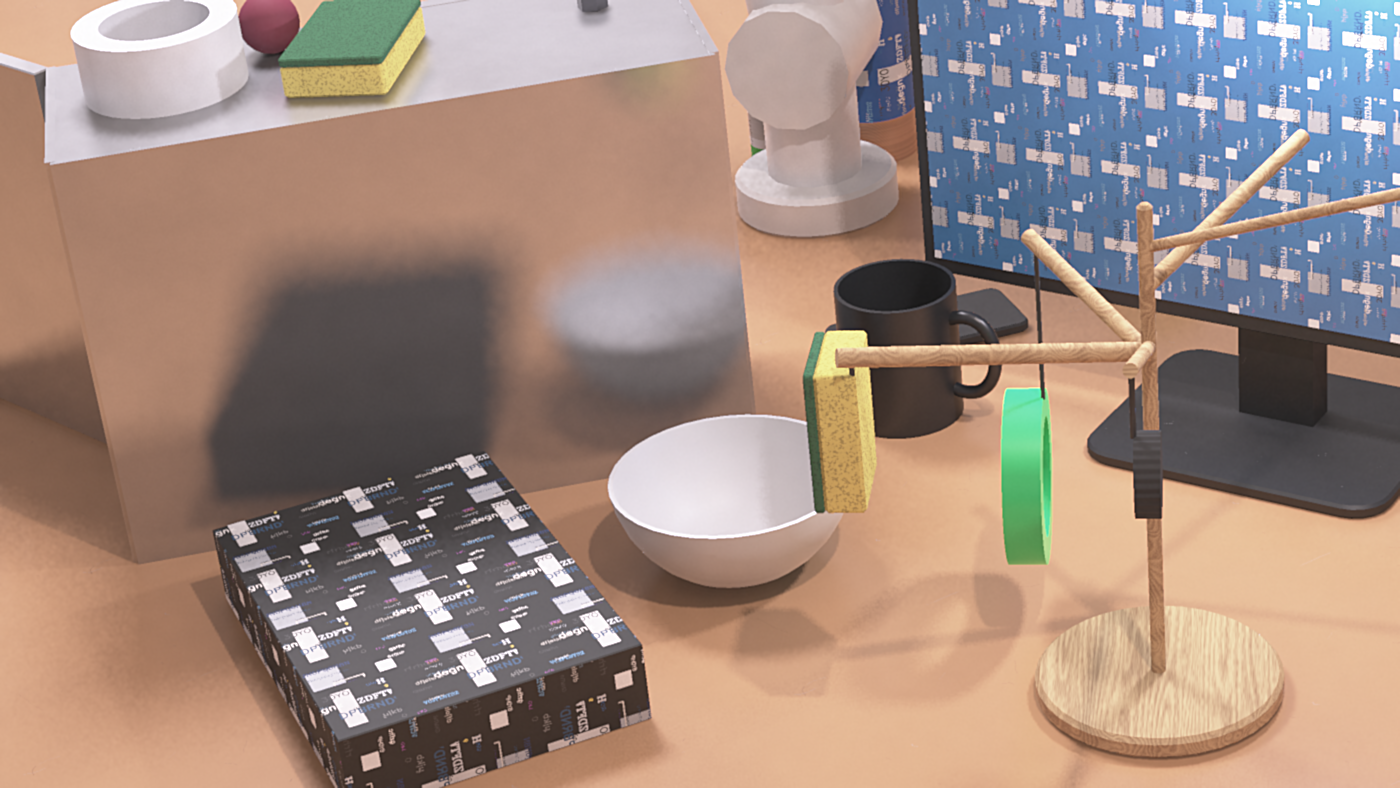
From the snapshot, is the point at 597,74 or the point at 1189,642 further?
the point at 597,74

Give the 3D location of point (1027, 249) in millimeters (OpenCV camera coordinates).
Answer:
(232, -102, 2058)

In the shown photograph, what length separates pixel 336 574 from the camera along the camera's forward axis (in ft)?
6.130

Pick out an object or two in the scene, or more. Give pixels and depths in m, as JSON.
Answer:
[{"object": "sponge", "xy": [352, 48], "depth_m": 1.927}, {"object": "ball", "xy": [269, 24], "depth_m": 1.987}]

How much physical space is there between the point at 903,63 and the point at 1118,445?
1.865 ft

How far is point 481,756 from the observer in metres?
1.745

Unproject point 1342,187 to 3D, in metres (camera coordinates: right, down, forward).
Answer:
(0.419, -0.135, 1.893)

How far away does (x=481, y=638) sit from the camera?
1.783m

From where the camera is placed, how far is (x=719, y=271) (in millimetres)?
2001

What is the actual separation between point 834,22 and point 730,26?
525 mm

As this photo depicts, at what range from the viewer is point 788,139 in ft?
7.763

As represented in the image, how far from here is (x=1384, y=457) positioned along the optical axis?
1.956 metres

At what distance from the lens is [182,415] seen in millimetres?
1971

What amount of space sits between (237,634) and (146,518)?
0.132m

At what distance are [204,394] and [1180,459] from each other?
66.5 centimetres

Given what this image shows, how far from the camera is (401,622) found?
1.809 meters

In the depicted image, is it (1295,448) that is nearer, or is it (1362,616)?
(1362,616)

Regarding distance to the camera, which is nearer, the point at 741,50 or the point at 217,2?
the point at 217,2
